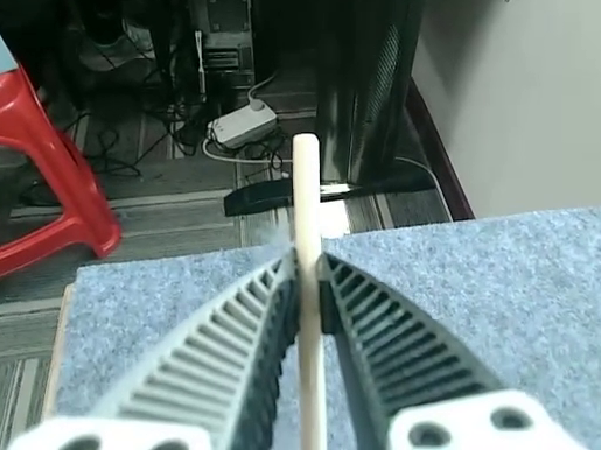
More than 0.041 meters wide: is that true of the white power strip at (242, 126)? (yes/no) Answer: yes
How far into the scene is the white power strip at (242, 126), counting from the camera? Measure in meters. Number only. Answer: 1.285
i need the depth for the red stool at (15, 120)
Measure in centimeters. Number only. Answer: 76.0
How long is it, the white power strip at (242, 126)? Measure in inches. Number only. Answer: 6.2
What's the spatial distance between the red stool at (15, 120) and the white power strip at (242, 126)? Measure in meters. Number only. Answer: 0.567
